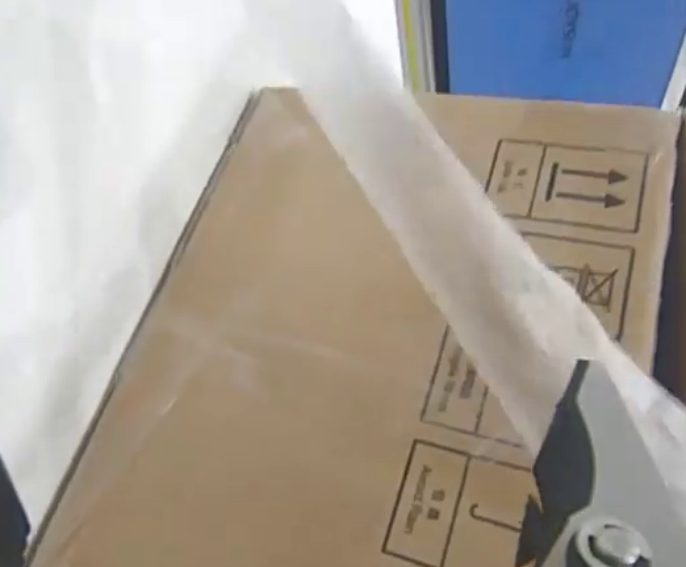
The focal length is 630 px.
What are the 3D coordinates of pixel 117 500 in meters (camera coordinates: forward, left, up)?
(0.189, 0.072, -0.070)

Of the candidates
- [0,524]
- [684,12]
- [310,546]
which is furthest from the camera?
[684,12]

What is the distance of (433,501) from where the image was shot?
0.564ft

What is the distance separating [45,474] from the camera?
188 millimetres

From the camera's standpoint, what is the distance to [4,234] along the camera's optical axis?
0.160 metres

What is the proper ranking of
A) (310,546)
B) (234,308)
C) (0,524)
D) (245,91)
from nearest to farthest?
(0,524)
(310,546)
(234,308)
(245,91)

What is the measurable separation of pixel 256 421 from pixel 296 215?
0.080 m

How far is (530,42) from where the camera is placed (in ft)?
9.117

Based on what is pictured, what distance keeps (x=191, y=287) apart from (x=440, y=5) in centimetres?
279.9

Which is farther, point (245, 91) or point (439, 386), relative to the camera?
point (245, 91)

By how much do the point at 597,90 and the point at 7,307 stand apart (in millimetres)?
3070

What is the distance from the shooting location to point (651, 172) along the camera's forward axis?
21.8cm

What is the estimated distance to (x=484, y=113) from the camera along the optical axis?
9.66 inches

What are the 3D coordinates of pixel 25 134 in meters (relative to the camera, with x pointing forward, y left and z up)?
(0.162, 0.085, 0.040)

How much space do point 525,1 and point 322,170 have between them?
270.4cm

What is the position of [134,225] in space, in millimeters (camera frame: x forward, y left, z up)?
(214, 72, 20)

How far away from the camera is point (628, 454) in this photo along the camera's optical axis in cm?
9.7

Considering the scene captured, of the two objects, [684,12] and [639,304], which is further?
[684,12]

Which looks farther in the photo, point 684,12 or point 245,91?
point 684,12

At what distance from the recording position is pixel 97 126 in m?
0.189

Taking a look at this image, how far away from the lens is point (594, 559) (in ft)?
0.263

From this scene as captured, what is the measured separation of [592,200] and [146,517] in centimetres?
17.4

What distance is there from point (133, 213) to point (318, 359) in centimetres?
8.2
